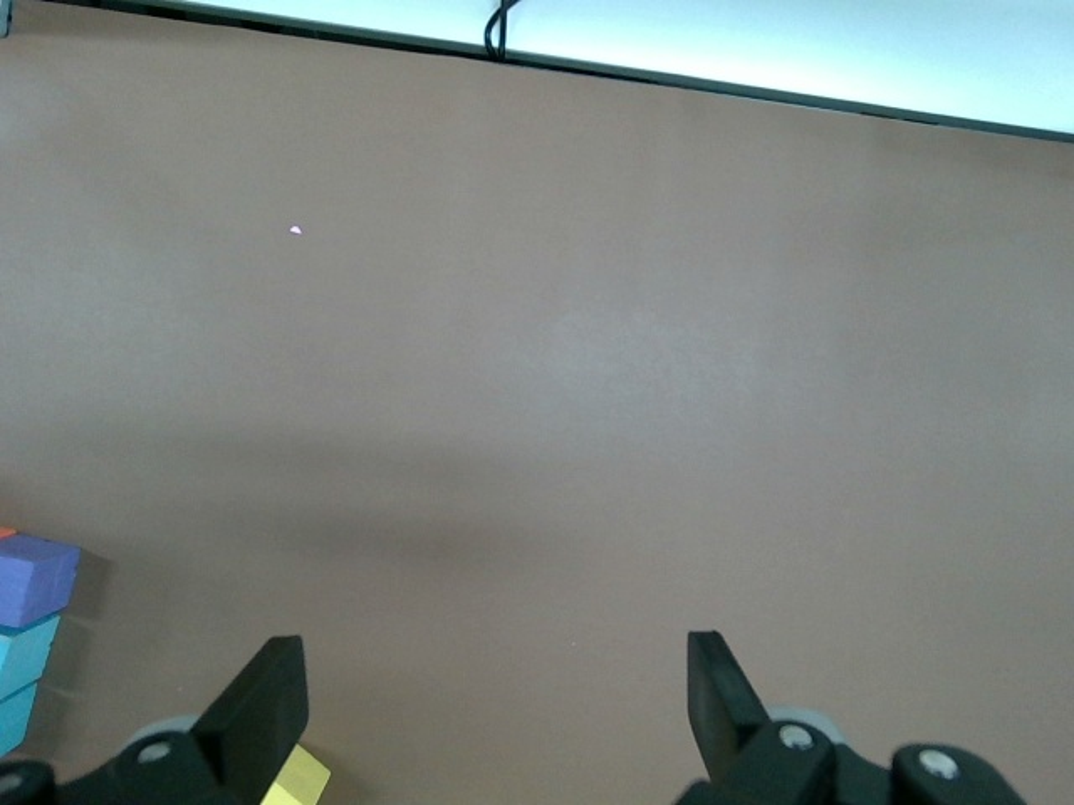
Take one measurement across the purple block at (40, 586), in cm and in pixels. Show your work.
Actual size ≈ 7.1 cm
Opposite edges: (40, 539), (40, 618)
Size in the image = 618 − 539 = 79 px
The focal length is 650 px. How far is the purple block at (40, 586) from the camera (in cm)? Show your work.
Depth = focal length × actual size / size in the image = 650 × 7.1 / 79 = 58.4 cm
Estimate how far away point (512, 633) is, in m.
0.624
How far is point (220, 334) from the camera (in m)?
0.615
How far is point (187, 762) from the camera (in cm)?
10.0
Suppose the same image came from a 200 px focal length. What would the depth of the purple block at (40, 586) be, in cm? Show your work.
Depth = focal length × actual size / size in the image = 200 × 7.1 / 79 = 18.0 cm
